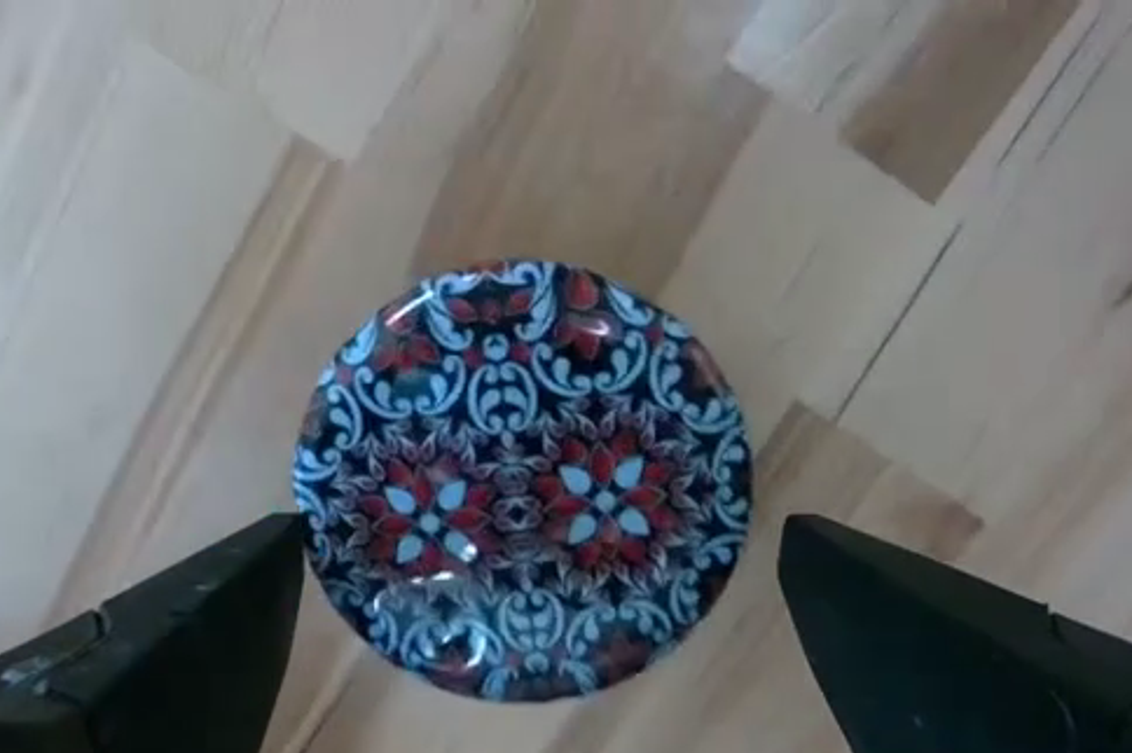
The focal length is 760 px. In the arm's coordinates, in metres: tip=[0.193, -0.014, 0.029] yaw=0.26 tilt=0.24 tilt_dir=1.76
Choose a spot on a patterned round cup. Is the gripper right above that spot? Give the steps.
Patterned round cup: at (522, 480)
Going straight down, the gripper lands at: (543, 562)
Offset right in the picture ~ -0.003 m
Offset up in the picture ~ 0.013 m
Picture right, in the arm's axes = (cos(yaw), sin(yaw)) = (cos(0.26), sin(0.26)) = (0.966, 0.257)
Picture up, in the arm's axes = (-sin(yaw), cos(yaw)) = (-0.257, 0.966)
Move = offset right * picture right + offset up * picture up = -0.003 * (0.966, 0.257) + 0.013 * (-0.257, 0.966) = (-0.006, 0.012) m
Goal = tip + move = (0.193, -0.014) + (-0.006, 0.012) = (0.187, -0.002) m
Distance to move = sqrt((-0.006)**2 + 0.012**2) = 0.013 m
Lined up (within 0.02 m)? 0.013 < 0.02, so yes
